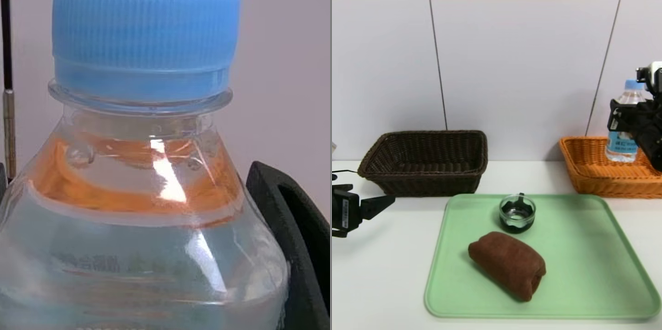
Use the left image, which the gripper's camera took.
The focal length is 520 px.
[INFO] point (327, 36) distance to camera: 26.6 centimeters
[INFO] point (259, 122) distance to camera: 28.1 centimeters
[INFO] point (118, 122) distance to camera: 9.6 centimeters
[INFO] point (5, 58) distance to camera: 22.2 centimeters
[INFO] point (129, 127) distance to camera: 9.6 centimeters
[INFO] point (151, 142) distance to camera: 9.7 centimeters
